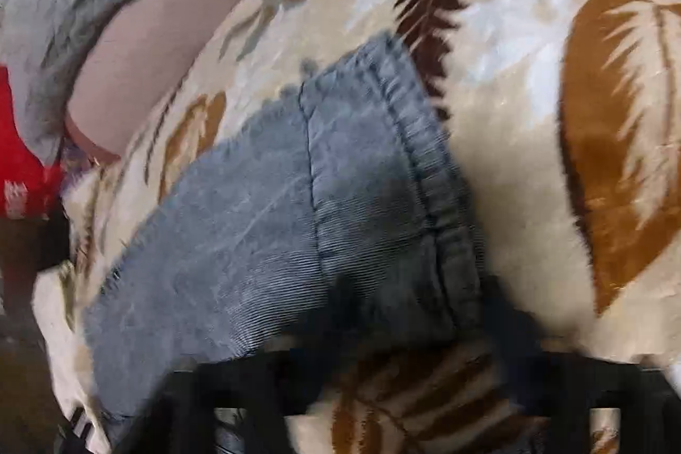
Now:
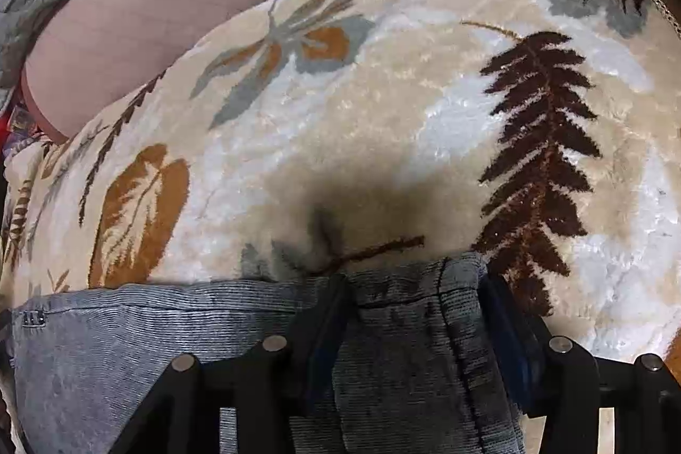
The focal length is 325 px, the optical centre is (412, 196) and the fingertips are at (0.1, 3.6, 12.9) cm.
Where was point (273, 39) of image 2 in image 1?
[266, 5]
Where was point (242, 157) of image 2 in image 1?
[257, 65]
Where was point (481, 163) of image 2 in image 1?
[393, 0]
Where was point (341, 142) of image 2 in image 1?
[313, 29]
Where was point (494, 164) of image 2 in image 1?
out of view
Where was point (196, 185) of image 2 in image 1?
[231, 96]
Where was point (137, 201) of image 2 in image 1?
[190, 133]
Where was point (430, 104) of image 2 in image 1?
out of view
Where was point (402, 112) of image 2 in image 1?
[345, 0]
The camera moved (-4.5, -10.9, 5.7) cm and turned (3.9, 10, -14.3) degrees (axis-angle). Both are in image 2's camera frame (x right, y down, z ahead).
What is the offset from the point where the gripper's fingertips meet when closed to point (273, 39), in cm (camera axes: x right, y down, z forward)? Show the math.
Same point in image 1: (266, 5)
Lens distortion: too large to triangulate
Depth ≈ 21.4 cm
Right of the camera ≈ -10.8 cm
Down from the camera ≈ -12.2 cm
From the fingertips = (right, down, depth) - fingertips = (-10.8, -12.2, 21.4) - (0.1, 3.6, 12.9) = (-10.9, -15.8, 8.5) cm
Between the fingers? no
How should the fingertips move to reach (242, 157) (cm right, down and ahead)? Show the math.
Same point in image 1: (257, 65)
Lens distortion: too large to triangulate
Depth ≈ 16.8 cm
Right of the camera ≈ -9.8 cm
Down from the camera ≈ -2.2 cm
From the fingertips = (right, down, depth) - fingertips = (-9.8, -2.2, 16.8) - (0.1, 3.6, 12.9) = (-9.9, -5.8, 3.9) cm
Between the fingers? no
